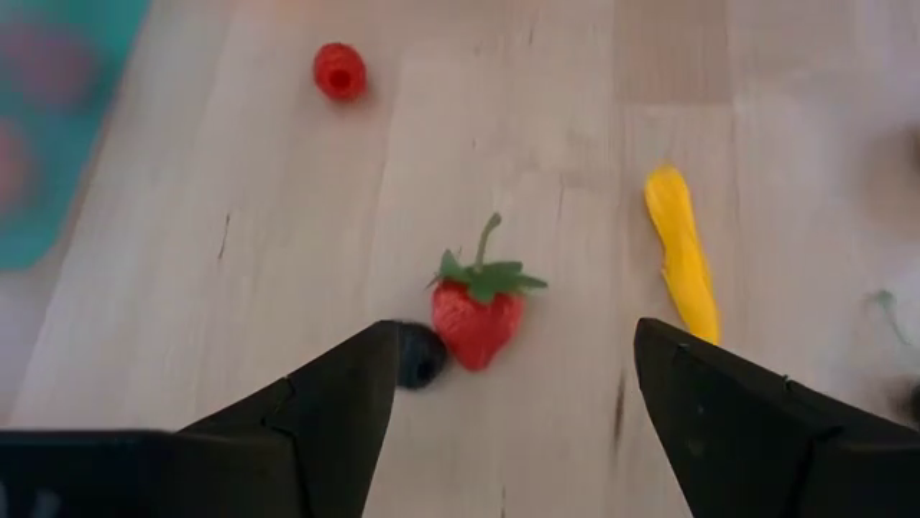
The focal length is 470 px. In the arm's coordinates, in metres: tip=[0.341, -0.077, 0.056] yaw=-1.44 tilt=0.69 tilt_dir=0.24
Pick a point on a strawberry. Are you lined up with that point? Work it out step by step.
Strawberry: pixel (476, 307)
Spot straight below the gripper: (508, 375)
Error right in the image ≈ -0.010 m
Error up in the image ≈ 0.018 m
Image right, in the arm's axes = (cos(yaw), sin(yaw)) = (cos(-1.44), sin(-1.44)) = (0.130, -0.991)
Image up, in the arm's axes = (-sin(yaw), cos(yaw)) = (0.991, 0.130)
Move = error right · image right + error up · image up = -0.010 · (0.130, -0.991) + 0.018 · (0.991, 0.130) = (0.017, 0.012) m
Goal = tip + move = (0.341, -0.077) + (0.017, 0.012) = (0.358, -0.065) m
Length of the move = √(0.017² + 0.012²) = 0.021 m
Lined up (within 0.02 m)? 0.021 ≥ 0.02, so no
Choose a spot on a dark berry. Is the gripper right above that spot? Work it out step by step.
Dark berry: pixel (419, 354)
Spot straight below the gripper: (508, 375)
Error right in the image ≈ -0.030 m
Error up in the image ≈ 0.005 m
Image right, in the arm's axes = (cos(yaw), sin(yaw)) = (cos(-1.44), sin(-1.44)) = (0.130, -0.991)
Image up, in the arm's axes = (-sin(yaw), cos(yaw)) = (0.991, 0.130)
Move = error right · image right + error up · image up = -0.030 · (0.130, -0.991) + 0.005 · (0.991, 0.130) = (0.001, 0.030) m
Goal = tip + move = (0.341, -0.077) + (0.001, 0.030) = (0.342, -0.047) m
Length of the move = √(0.001² + 0.030²) = 0.030 m
Lined up (within 0.02 m)? 0.030 ≥ 0.02, so no
